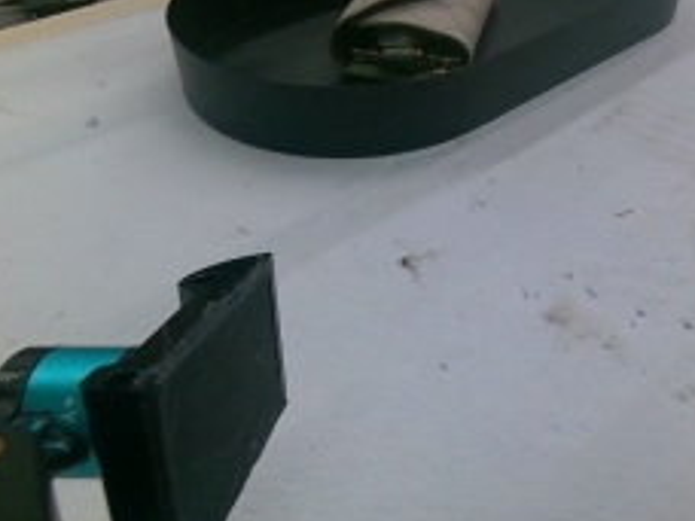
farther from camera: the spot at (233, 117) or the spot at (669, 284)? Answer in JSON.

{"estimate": "spot at (233, 117)"}

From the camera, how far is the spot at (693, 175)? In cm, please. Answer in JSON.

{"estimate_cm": 23.9}

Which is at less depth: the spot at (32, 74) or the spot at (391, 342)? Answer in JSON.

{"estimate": "spot at (391, 342)"}

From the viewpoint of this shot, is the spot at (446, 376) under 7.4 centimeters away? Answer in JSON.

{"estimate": false}

